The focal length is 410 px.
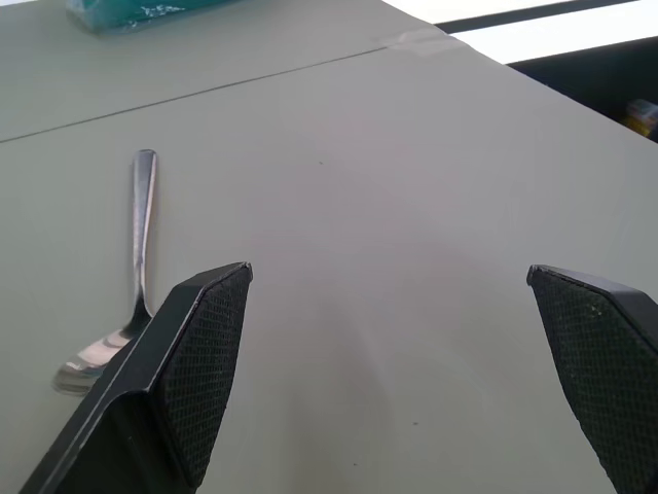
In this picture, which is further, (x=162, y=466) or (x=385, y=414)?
(x=385, y=414)

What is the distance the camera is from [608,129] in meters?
0.230

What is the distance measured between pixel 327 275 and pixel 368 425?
60 millimetres

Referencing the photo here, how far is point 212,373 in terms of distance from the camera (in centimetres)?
7.5

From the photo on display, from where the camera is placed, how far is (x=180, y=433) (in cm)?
6.3

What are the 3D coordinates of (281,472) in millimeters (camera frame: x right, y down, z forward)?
(-11, 58, 105)

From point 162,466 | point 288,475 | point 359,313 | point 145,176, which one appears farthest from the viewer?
point 145,176

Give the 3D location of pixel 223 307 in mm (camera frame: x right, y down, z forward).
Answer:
(-20, 12, 84)

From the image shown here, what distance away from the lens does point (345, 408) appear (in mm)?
121

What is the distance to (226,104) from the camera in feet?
0.891

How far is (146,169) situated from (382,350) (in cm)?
16.1

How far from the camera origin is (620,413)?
0.227ft

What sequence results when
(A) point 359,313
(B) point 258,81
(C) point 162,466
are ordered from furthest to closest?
(B) point 258,81, (A) point 359,313, (C) point 162,466

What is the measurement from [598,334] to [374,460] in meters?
0.065

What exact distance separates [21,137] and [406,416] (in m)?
0.285

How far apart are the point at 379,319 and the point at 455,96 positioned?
7.38 inches

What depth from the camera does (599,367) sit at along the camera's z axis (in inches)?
2.94

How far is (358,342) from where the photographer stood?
0.455ft

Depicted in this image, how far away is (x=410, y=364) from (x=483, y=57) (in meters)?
0.278

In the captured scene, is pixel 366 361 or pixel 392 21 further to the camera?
pixel 392 21

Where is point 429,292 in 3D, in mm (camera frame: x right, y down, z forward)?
(39, 17, 151)

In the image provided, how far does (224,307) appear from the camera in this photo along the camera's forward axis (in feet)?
0.276

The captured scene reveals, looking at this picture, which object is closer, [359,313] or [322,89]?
[359,313]
